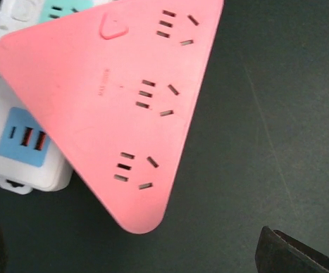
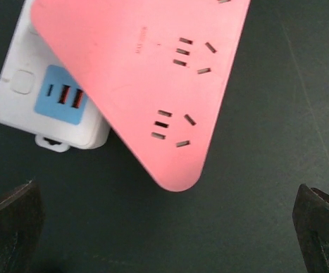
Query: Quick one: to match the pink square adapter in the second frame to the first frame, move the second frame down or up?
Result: Down
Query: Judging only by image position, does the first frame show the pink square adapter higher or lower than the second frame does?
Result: Lower
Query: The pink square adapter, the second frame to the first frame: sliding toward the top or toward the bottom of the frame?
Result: Toward the bottom
